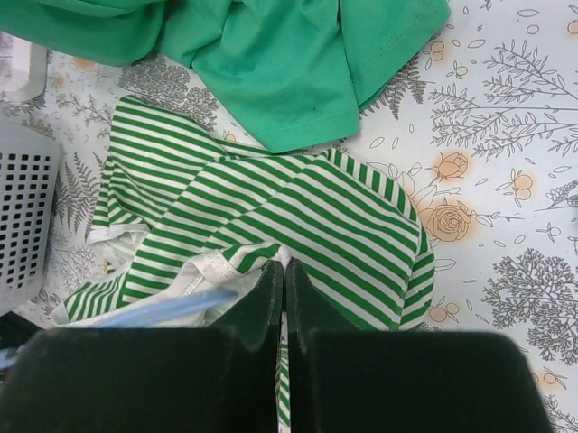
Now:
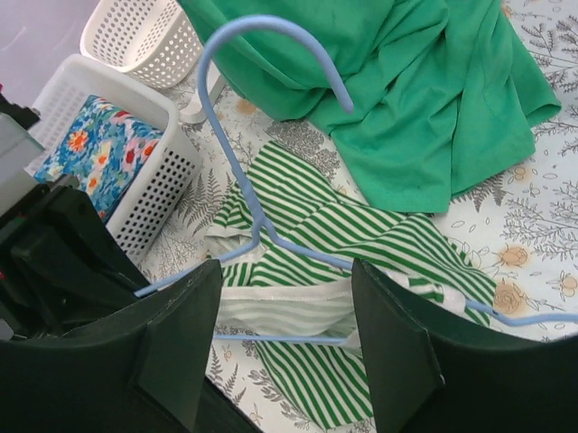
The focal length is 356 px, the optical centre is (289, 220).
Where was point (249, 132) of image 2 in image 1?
[100, 90]
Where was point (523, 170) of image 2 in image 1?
[441, 44]
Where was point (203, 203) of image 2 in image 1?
[82, 198]
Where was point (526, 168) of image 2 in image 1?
[445, 40]
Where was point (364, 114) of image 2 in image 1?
[220, 24]
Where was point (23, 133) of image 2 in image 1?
out of view
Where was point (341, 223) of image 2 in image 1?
[230, 188]
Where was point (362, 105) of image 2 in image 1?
[213, 13]
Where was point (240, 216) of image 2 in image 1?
[120, 208]
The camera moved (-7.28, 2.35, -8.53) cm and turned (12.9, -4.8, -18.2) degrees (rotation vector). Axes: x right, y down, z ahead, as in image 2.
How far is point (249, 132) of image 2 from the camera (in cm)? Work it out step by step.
Same point in image 1: (100, 90)
Lens distortion: small
Without the rotation = (100, 90) rotated by (-12.9, 4.8, 18.2) degrees = (180, 135)
Parallax in x = 180 - 249 = -69 px
Pixels from centre = 180 - 289 = -109 px
Depth = (focal length * move right - pixels from centre * move ahead) / parallax = (356 * (-7.28) - (-109) * (-8.53)) / (-69) = (-2591.68 - 929.77) / (-69) = -3521.45 / (-69) = 51.0 cm
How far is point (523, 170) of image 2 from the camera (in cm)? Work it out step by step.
Same point in image 1: (441, 44)
Lens distortion: small
Without the rotation = (441, 44) rotated by (-12.9, 4.8, 18.2) degrees = (500, 186)
Parallax in x = 500 - 523 = -23 px
Pixels from centre = 500 - 289 = 211 px
Depth = (focal length * move right - pixels from centre * move ahead) / parallax = (356 * (-7.28) - 211 * (-8.53)) / (-23) = (-2591.68 - (-1799.83)) / (-23) = -791.85 / (-23) = 34.4 cm
